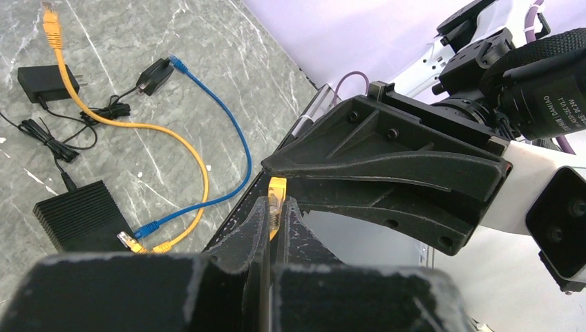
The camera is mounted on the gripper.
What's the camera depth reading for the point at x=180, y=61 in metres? 0.512 meters
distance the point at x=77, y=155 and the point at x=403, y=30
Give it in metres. 0.684 meters
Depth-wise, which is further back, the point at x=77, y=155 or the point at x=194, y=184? the point at x=194, y=184
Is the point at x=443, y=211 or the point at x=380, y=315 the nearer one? the point at x=380, y=315
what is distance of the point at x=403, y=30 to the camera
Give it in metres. 0.687 meters
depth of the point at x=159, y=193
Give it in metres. 0.414 meters
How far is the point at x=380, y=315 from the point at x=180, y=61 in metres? 0.558 meters
